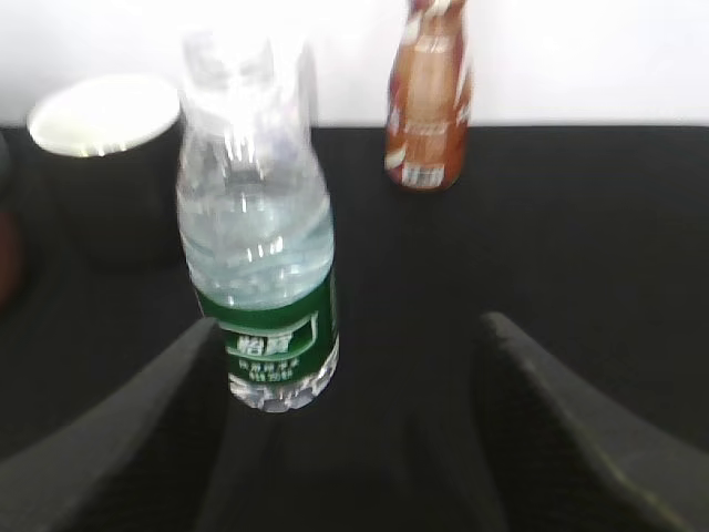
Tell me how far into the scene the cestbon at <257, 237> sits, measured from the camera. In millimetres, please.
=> That's 165 mm.
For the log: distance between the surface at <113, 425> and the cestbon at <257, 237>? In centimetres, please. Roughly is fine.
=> The distance is about 9 cm.
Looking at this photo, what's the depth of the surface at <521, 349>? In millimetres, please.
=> I'd estimate 99 mm.
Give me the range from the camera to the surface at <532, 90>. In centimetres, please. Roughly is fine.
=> 43 cm from the camera.
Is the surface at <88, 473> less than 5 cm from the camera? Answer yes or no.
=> no
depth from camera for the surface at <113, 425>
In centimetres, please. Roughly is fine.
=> Maybe 8 cm.
